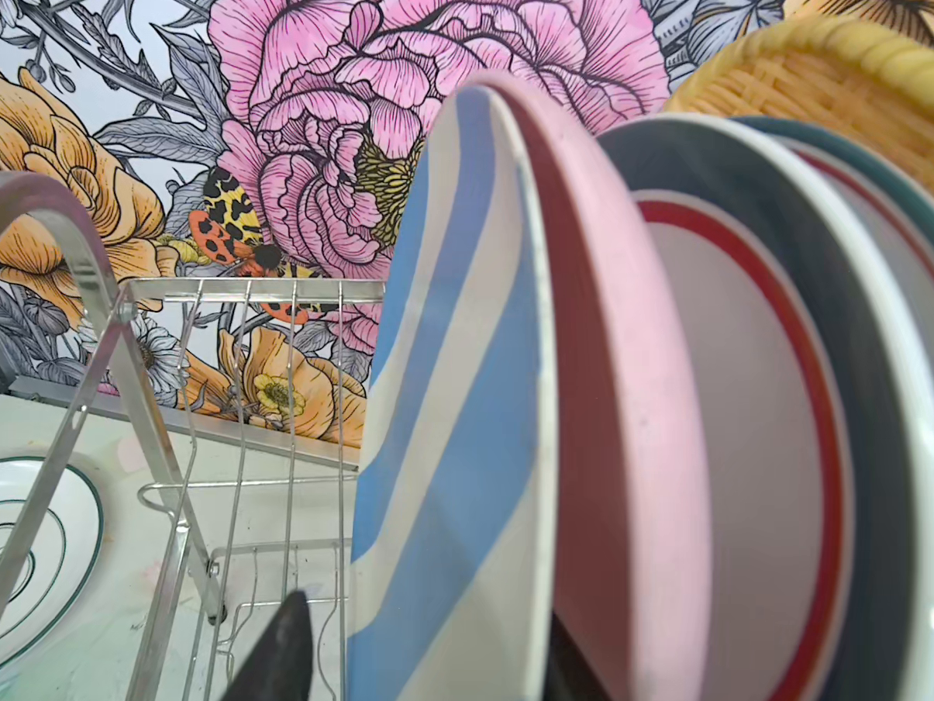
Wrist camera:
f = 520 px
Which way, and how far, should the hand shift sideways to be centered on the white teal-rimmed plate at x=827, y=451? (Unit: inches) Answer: right by 3.1
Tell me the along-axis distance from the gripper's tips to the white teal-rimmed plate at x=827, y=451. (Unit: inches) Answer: 0.6
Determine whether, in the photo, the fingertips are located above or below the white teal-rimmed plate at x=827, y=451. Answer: below
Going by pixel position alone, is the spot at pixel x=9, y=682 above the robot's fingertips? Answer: no
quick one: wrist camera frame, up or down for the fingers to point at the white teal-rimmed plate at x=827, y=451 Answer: up
